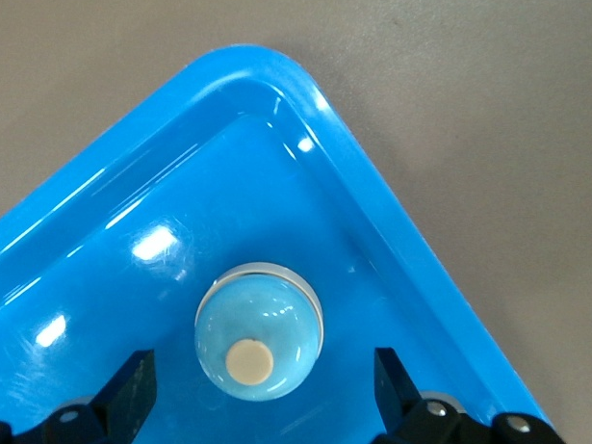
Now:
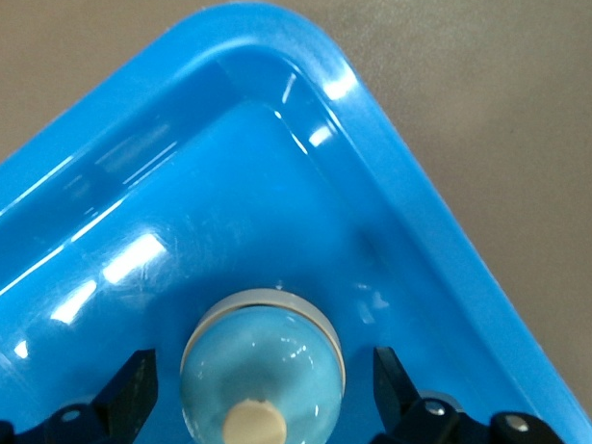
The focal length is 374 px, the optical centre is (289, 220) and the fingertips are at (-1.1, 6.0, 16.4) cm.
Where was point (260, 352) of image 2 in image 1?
[256, 307]
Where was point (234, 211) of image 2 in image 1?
[237, 201]
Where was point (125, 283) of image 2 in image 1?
[152, 258]
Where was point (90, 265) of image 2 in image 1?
[124, 243]
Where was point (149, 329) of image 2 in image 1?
[171, 294]
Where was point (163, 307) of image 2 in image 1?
[181, 276]
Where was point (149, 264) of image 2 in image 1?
[171, 243]
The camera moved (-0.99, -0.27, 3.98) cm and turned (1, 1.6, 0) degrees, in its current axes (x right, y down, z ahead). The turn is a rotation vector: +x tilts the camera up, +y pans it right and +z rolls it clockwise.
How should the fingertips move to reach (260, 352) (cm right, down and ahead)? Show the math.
Same point in image 1: (256, 307)
Lens distortion: small
With the camera's turn undone = (256, 307) rotated by (-1, -1.6, 0) degrees = (245, 314)
Disparity in y = 314 - 352 = -38 px
Pixels from centre = 314 - 220 = 94 px
Depth = (focal length × move down - pixels from centre × move ahead) / disparity = (374 × (-0.27) - 94 × 3.98) / (-38) = (-100.98 - 374.12) / (-38) = -475.1 / (-38) = 12.5 cm
Right of the camera = (x - centre x) × depth / focal length = (260 - 289) × 12.5 / 374 = -1.0 cm
Down from the camera = (y - centre y) × depth / focal length = (352 - 220) × 12.5 / 374 = 4.4 cm
From the fingertips = (right, down, depth) - fingertips = (-1.0, 4.4, 12.5) - (-1.1, 6.0, 16.4) = (0.1, -1.6, -3.9) cm
Would the fingertips close on that exact spot? no
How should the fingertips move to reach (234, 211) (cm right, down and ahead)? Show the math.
Same point in image 1: (237, 201)
Lens distortion: small
With the camera's turn undone = (237, 201) rotated by (-1, -1.6, 0) degrees = (226, 207)
Disparity in x = 226 - 234 = -8 px, too small to triangulate
Estimated depth ≈ 14.8 cm
Right of the camera = (x - centre x) × depth / focal length = (234 - 289) × 14.8 / 374 = -2.2 cm
Down from the camera = (y - centre y) × depth / focal length = (211 - 220) × 14.8 / 374 = -0.4 cm
From the fingertips = (right, down, depth) - fingertips = (-2.2, -0.4, 14.8) - (-1.1, 6.0, 16.4) = (-1.1, -6.4, -1.6) cm
Would the fingertips close on that exact spot? no
